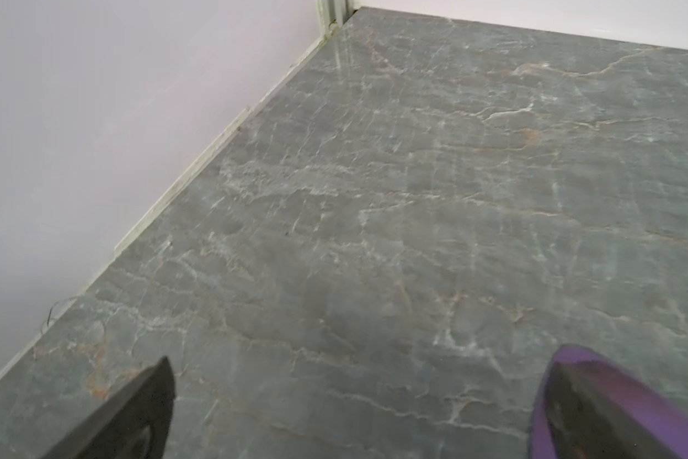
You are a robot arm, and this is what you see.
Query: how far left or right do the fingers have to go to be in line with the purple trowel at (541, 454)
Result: 8 cm right
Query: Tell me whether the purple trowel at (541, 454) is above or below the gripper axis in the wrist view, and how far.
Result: 7 cm down
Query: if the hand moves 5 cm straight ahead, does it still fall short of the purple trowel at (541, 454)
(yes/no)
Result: No
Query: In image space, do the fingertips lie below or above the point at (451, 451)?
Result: Above
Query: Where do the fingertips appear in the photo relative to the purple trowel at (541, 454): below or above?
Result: Above
